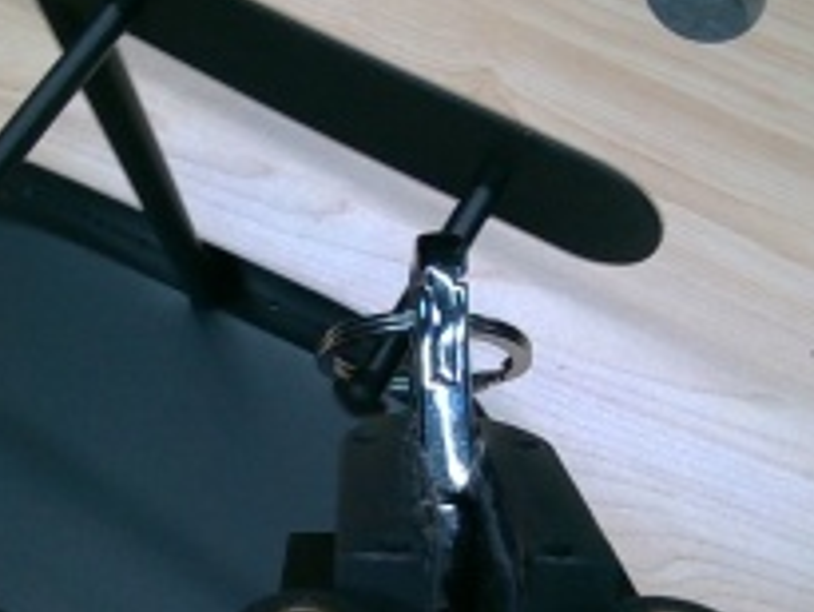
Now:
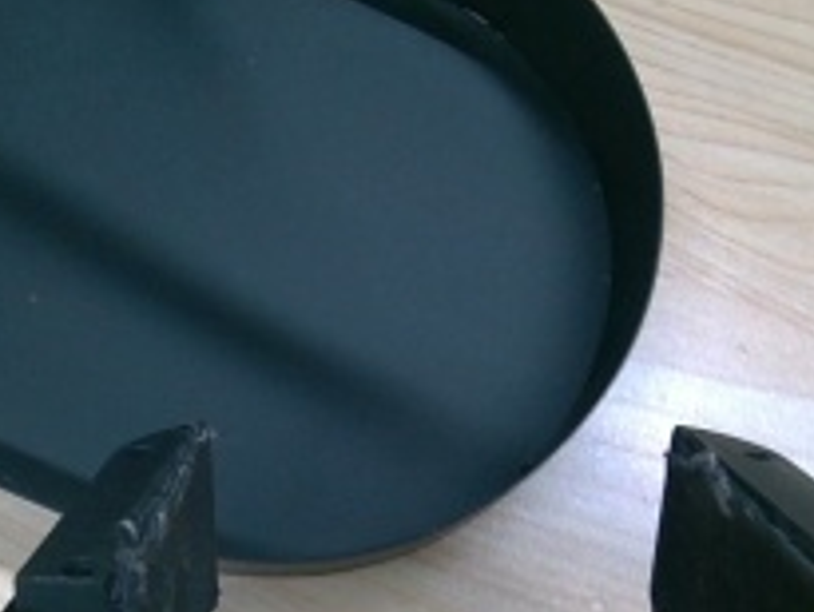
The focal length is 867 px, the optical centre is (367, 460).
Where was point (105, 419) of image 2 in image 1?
out of view
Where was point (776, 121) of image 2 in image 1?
[633, 460]
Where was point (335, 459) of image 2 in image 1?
out of view
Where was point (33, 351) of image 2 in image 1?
out of view
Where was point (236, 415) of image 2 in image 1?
out of view
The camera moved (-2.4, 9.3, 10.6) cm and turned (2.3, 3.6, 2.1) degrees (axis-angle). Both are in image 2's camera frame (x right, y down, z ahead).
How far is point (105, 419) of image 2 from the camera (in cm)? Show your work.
In image 1: out of view, so can't triangulate
Estimated depth ~ 18.4 cm
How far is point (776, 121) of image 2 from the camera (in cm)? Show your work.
In image 1: (633, 460)
Lens distortion: small
With the camera's turn undone = (633, 460) rotated by (-2.3, -3.6, -2.1) degrees = (575, 486)
Shift in y = 486 - 121 = 365 px
Pixels from centre = 486 - 460 = 26 px
Depth = (focal length * move down - pixels from centre * move ahead) / shift = (867 * 9.3 - 26 * 10.6) / 365 = (8063.1 - 275.6) / 365 = 7787.5 / 365 = 21.3 cm
